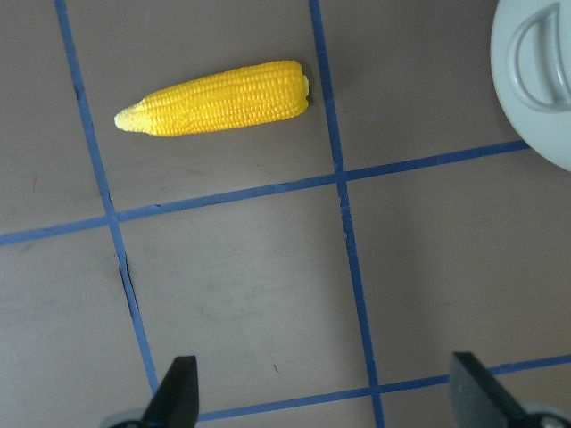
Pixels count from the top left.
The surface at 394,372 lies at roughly 449 millimeters from the camera.
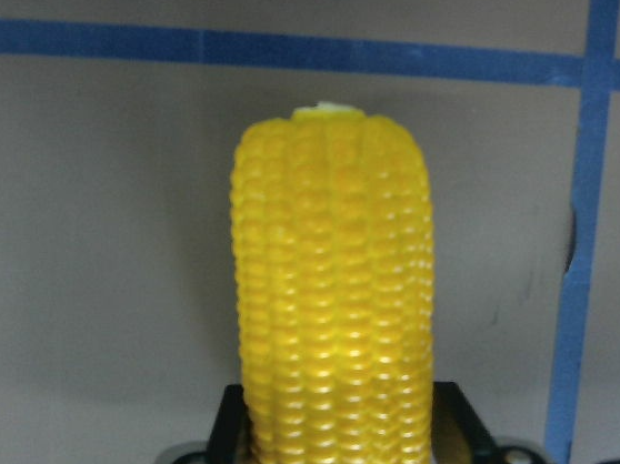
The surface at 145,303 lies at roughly 155 millimeters from the camera.
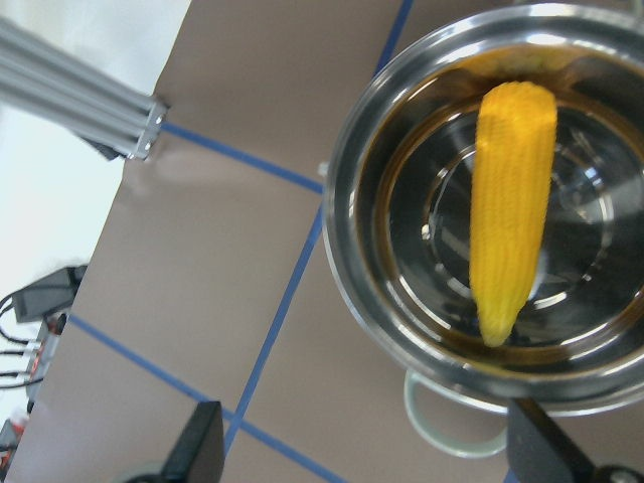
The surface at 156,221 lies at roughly 490 millimeters from the camera.
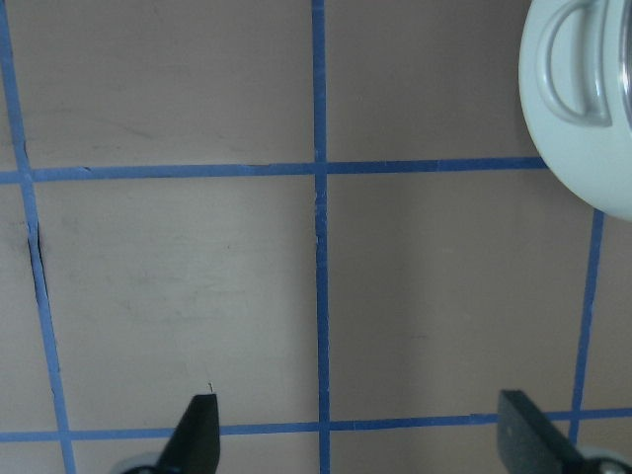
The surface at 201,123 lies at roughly 362 millimeters from the camera.
